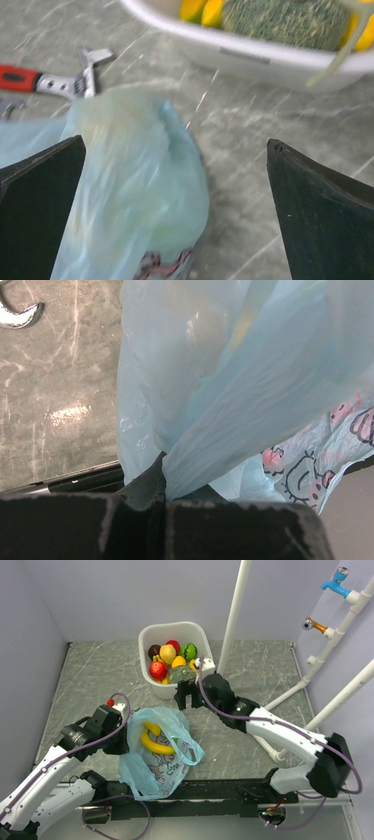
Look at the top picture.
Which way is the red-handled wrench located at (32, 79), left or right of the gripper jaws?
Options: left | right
left
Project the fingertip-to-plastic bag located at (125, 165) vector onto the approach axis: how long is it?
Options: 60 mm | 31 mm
31 mm
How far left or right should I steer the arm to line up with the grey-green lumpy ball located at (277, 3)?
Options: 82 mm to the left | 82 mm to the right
82 mm to the right
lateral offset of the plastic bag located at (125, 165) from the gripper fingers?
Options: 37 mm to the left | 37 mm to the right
37 mm to the left
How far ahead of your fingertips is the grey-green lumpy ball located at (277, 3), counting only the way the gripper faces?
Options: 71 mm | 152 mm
152 mm
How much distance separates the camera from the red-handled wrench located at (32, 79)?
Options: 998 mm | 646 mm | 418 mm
418 mm
